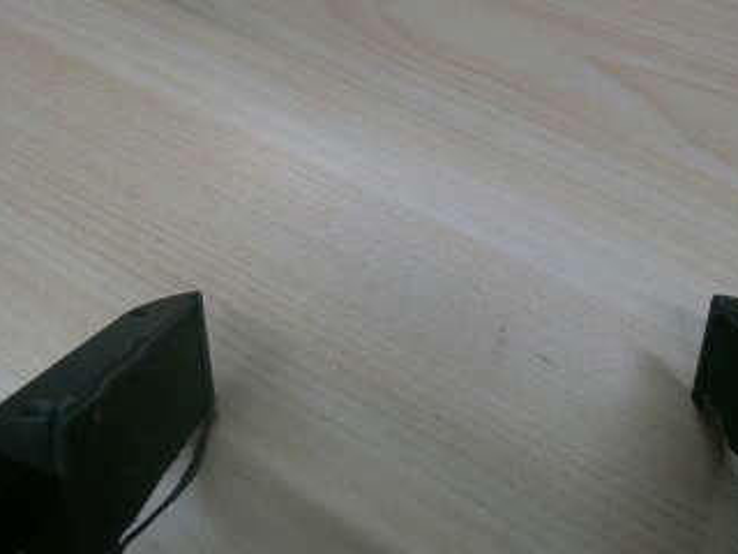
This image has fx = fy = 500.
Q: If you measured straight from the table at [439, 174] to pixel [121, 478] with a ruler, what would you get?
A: 4 inches.
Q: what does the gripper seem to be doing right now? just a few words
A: hovering open, not holding anything
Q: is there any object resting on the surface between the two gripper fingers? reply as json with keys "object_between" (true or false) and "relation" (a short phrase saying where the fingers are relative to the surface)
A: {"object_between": false, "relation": "fingers are over or touching the surface"}
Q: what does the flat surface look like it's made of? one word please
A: wood
